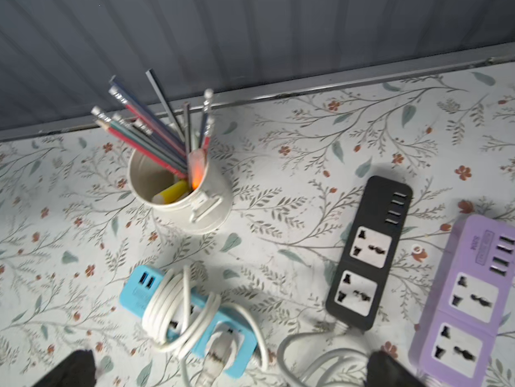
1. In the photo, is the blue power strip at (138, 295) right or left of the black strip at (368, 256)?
left
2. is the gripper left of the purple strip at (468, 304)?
yes
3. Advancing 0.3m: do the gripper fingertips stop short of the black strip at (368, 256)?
no
